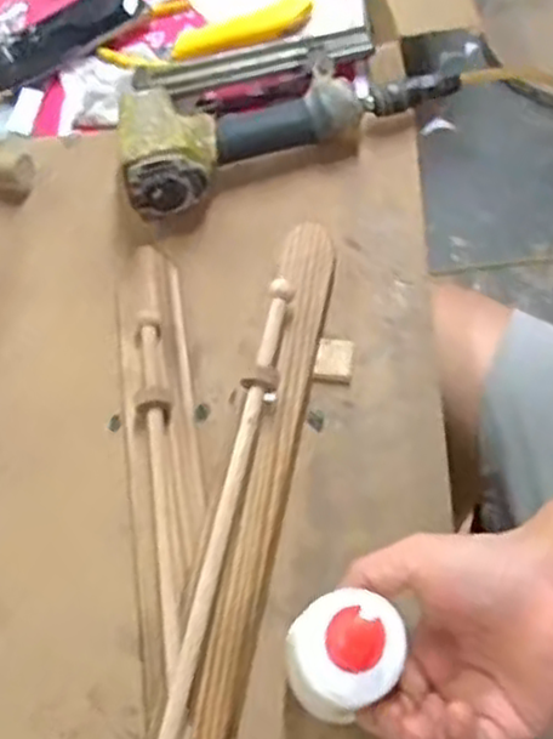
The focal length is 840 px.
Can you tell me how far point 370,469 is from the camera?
57.1cm

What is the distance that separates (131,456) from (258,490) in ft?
0.299

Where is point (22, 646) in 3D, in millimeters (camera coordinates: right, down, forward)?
(-156, 168, 559)

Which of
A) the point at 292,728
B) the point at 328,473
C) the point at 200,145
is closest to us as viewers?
the point at 292,728

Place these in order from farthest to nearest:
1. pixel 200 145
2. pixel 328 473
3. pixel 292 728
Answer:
pixel 200 145, pixel 328 473, pixel 292 728

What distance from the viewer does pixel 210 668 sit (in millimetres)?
518

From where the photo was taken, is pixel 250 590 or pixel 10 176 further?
pixel 10 176

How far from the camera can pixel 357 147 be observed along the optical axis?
2.196ft

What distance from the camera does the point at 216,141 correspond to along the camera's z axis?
639 mm

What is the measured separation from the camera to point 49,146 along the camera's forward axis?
710 millimetres

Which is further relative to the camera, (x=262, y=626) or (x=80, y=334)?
(x=80, y=334)

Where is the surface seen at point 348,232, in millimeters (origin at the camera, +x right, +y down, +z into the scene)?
(55, -106, 640)

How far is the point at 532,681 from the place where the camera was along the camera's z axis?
17.10 inches

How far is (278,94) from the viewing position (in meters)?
0.704

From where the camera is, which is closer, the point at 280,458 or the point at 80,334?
the point at 280,458

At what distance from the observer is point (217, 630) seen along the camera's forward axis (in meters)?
0.525

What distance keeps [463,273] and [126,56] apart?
2.283 ft

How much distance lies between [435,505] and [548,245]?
0.869 m

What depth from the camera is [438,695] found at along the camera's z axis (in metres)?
0.472

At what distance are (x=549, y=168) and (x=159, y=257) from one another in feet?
3.024

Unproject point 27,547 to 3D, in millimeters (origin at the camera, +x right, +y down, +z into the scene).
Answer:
(-162, 114, 585)

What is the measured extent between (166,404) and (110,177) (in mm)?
206

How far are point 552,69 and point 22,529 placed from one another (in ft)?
3.760
